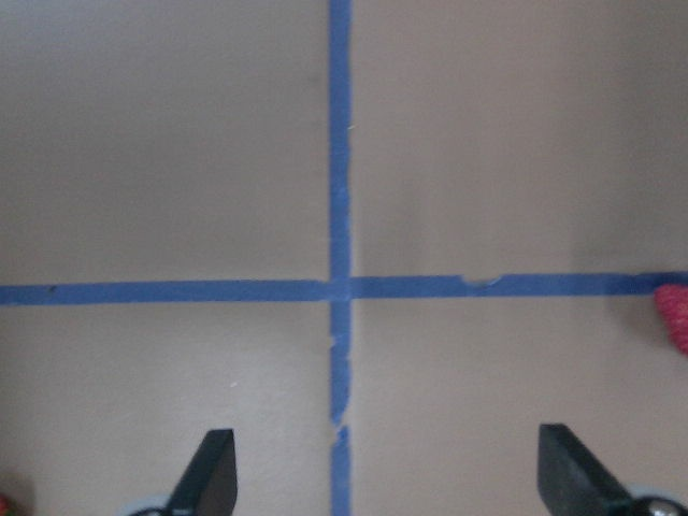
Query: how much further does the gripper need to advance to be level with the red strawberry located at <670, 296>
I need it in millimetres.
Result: 46
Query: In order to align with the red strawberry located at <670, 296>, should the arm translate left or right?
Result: right
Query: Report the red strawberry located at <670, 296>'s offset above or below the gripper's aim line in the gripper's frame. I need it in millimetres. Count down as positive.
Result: -39
